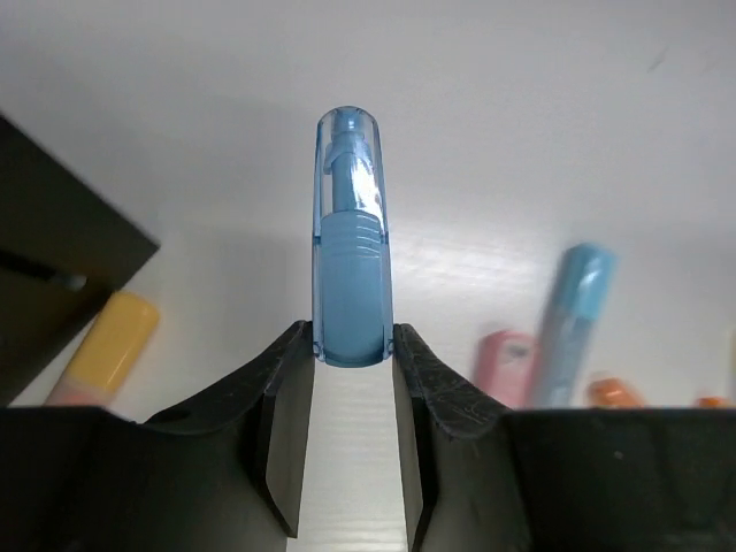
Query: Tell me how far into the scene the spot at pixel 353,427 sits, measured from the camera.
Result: approx. 22.3cm
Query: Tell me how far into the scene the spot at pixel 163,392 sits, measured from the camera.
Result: approx. 20.9cm
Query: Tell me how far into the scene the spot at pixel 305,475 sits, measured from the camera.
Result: approx. 21.5cm
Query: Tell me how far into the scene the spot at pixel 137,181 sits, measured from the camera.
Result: approx. 22.1cm
